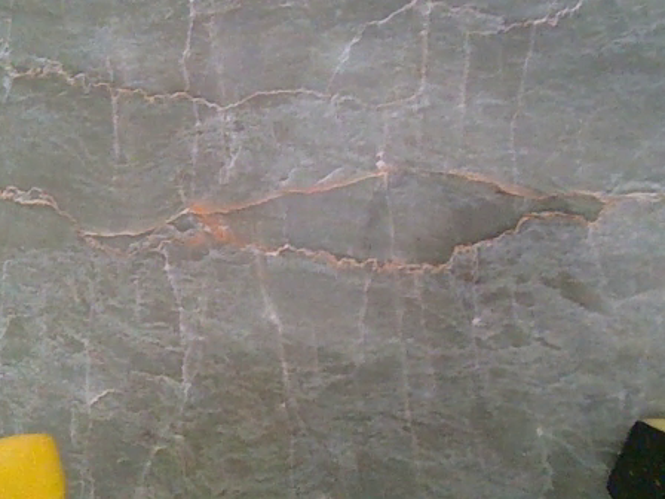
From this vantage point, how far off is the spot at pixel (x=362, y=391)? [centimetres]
10.4
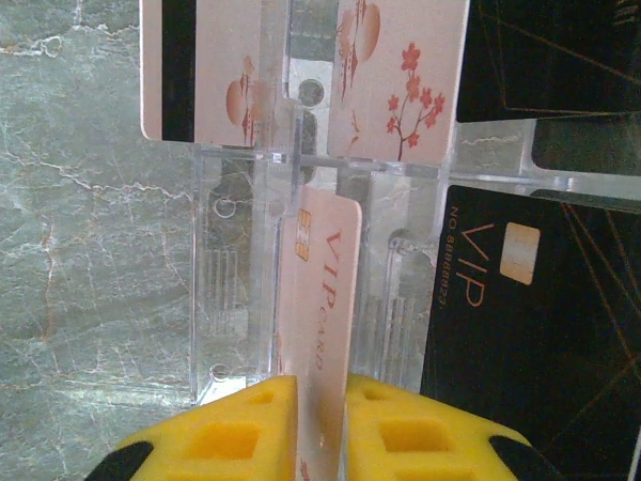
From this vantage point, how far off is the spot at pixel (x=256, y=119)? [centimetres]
12.8
